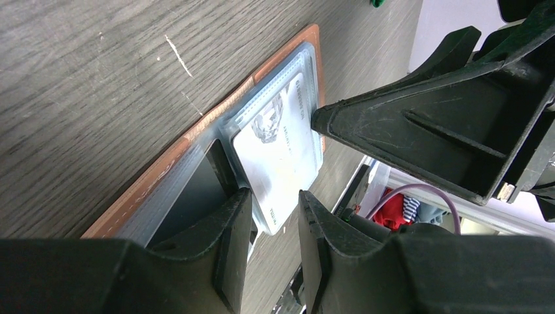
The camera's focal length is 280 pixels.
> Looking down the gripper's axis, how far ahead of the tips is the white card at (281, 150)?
Around 0.017 meters.
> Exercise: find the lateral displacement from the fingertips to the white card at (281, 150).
0.005 meters to the right.
